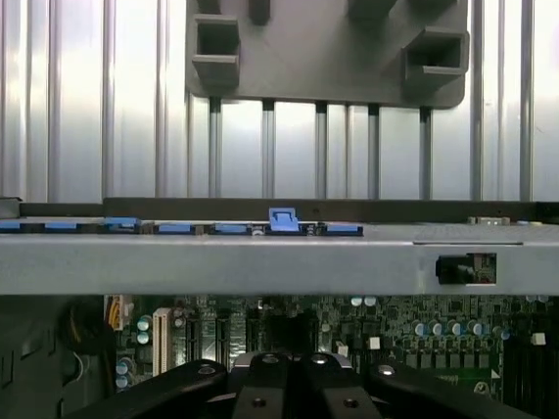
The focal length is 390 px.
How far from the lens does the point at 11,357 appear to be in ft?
0.53

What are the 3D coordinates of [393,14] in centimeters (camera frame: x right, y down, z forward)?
(8.5, -14.6, 28.8)

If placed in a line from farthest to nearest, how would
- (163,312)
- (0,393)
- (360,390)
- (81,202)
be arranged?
(81,202)
(163,312)
(0,393)
(360,390)

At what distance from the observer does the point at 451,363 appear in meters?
0.27

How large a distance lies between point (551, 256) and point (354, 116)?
19.0 cm

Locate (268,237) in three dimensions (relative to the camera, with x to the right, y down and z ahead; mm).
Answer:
(-4, 10, 133)

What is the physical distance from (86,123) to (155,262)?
0.21 metres

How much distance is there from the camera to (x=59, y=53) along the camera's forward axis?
276mm

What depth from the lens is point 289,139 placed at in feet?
0.95

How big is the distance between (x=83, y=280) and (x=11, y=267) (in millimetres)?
22

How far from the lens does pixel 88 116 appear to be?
0.28 m

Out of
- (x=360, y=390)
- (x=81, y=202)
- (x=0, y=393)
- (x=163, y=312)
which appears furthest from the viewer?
(x=81, y=202)

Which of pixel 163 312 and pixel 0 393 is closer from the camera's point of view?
pixel 0 393

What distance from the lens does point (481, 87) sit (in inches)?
11.74

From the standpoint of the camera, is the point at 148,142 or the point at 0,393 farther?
the point at 148,142

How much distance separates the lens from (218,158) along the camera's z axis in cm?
28.5

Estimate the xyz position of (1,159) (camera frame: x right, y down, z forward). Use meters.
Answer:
(-0.202, -0.037, 0.272)

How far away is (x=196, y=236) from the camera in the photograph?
0.13 m

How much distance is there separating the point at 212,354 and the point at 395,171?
7.38 inches

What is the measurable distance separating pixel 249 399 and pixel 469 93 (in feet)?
0.96

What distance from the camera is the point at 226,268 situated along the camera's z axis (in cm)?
11.8

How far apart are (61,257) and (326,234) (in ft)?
0.29
